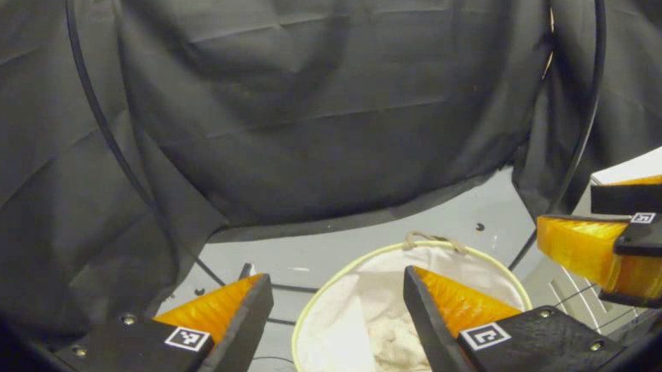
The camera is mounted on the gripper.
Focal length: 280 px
Is the distance from the camera to the spot at pixel [375, 179] smaller than the distance from the camera to the spot at pixel [286, 87]? Return JSON.
Answer: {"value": false}
Estimate, in the real 3D scene, the distance from the spot at pixel [252, 174] to the spot at pixel [562, 73]. Measure in mm. Return JSON.
Answer: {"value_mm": 1359}
How far is the spot at pixel [471, 226] from me, looking through this camera? Measure in mm. Return JSON.
Answer: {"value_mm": 1206}
Would you say the spot at pixel [313, 139] is behind the spot at pixel [365, 51], depth-wise, from the camera's view? Return JSON.
Answer: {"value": true}
